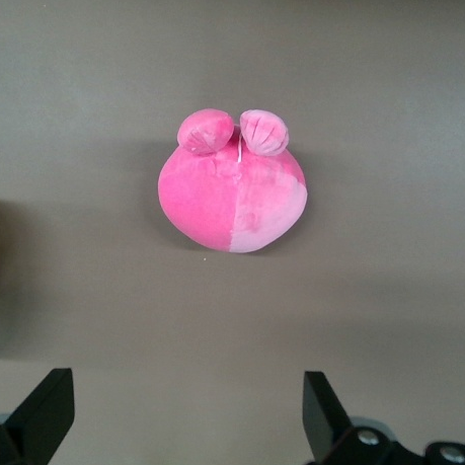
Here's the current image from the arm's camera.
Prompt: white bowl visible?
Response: no

